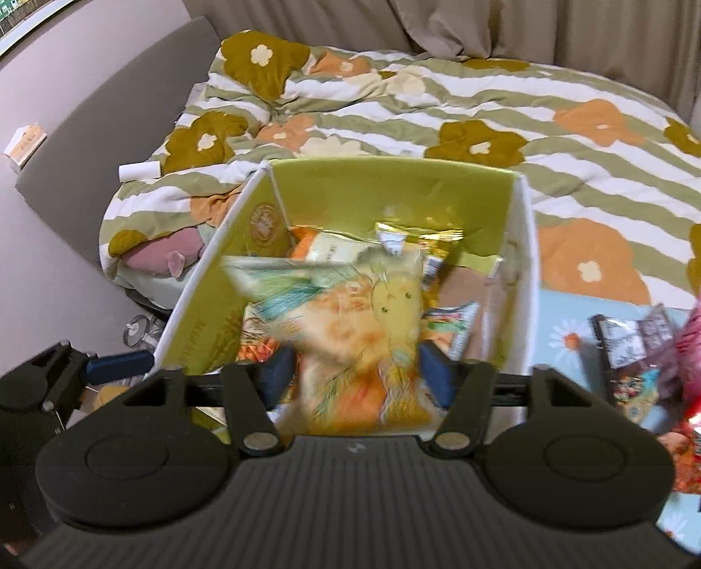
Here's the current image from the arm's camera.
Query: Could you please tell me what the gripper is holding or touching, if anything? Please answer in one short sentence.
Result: The gripper is holding a colourful snack packet.
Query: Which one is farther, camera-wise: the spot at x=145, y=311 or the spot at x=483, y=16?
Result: spot at x=145, y=311
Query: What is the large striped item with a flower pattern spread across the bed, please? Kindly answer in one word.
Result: Blanket
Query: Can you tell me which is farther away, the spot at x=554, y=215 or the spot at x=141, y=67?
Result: spot at x=141, y=67
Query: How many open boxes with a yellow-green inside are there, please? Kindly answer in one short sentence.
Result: There is one open box with a yellow-green inside.
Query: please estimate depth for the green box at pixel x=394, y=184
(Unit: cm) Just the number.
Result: 28.9
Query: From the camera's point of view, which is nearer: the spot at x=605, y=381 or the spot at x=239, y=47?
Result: spot at x=605, y=381
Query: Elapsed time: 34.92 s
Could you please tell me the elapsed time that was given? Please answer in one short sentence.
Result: The elapsed time is 34.92 s.
